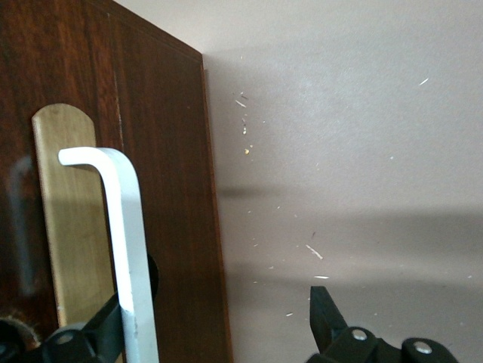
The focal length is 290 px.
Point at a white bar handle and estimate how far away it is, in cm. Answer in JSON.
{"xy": [116, 170], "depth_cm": 12.5}
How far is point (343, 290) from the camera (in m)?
0.240
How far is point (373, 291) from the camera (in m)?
0.230
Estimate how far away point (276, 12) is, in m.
0.237
